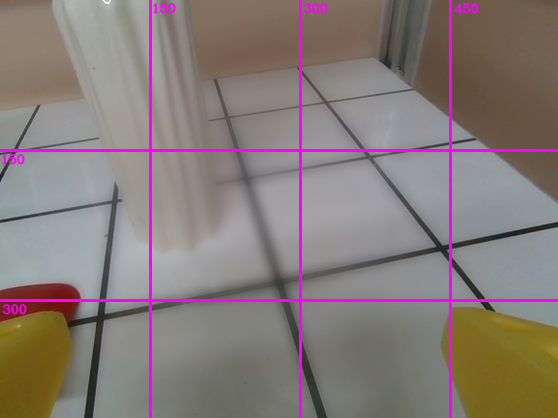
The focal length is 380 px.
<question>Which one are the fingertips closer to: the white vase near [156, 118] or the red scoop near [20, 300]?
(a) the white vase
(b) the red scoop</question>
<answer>a</answer>
